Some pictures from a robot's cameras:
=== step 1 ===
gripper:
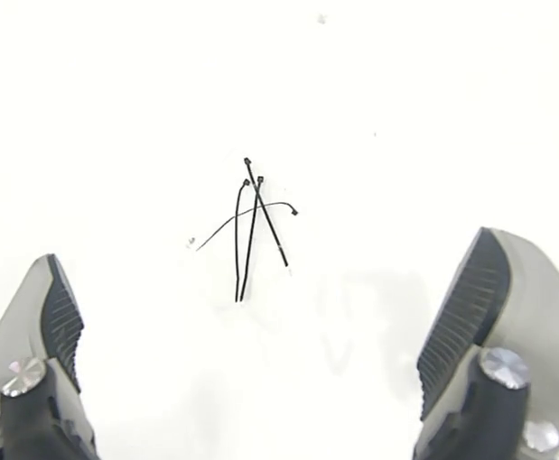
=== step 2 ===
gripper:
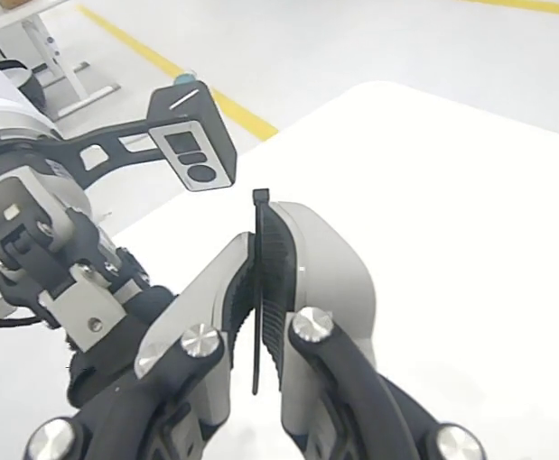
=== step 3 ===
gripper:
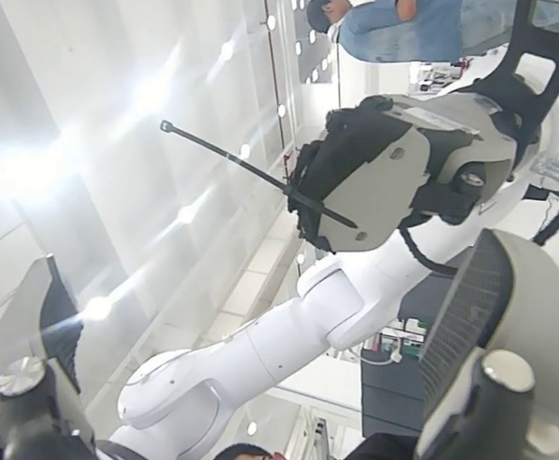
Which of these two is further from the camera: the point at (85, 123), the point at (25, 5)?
The point at (85, 123).

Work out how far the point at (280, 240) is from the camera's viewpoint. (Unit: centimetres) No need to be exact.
714 cm.

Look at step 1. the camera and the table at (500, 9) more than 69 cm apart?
No.

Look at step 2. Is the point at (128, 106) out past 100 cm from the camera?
Yes.

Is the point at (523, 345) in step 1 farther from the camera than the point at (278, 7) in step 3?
No.

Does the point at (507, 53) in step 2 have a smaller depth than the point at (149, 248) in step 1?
No.

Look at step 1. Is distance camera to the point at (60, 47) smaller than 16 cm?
No.

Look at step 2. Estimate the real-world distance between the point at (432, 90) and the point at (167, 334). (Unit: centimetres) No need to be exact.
195 cm.

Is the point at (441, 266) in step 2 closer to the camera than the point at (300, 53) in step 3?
Yes.

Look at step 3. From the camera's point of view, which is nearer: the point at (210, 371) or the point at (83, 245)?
The point at (210, 371).

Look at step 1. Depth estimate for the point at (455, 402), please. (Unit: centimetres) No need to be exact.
8 cm.

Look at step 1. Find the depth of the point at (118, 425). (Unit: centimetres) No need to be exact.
33 cm.

